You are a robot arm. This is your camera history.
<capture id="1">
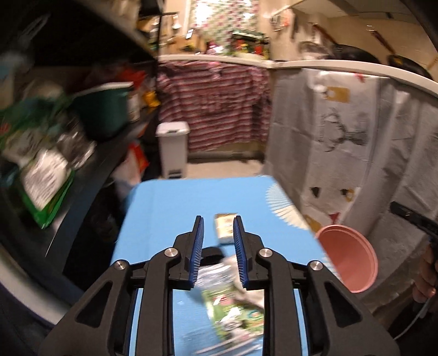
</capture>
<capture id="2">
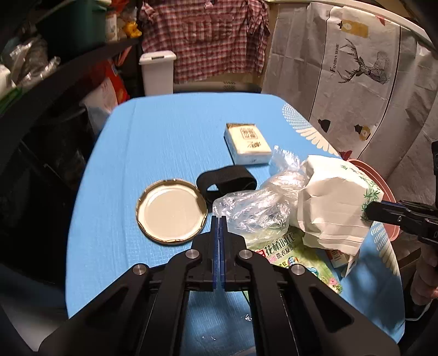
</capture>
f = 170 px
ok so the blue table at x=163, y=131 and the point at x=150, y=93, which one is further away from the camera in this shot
point at x=150, y=93
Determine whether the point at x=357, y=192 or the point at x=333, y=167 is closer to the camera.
point at x=357, y=192
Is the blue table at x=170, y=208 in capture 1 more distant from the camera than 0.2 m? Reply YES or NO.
YES
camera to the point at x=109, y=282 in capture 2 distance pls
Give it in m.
0.115
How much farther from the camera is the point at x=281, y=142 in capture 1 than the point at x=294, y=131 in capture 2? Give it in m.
0.713
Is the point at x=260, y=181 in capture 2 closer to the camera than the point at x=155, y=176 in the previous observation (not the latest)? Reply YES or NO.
YES
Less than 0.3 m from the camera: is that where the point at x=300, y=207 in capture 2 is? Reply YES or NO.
YES
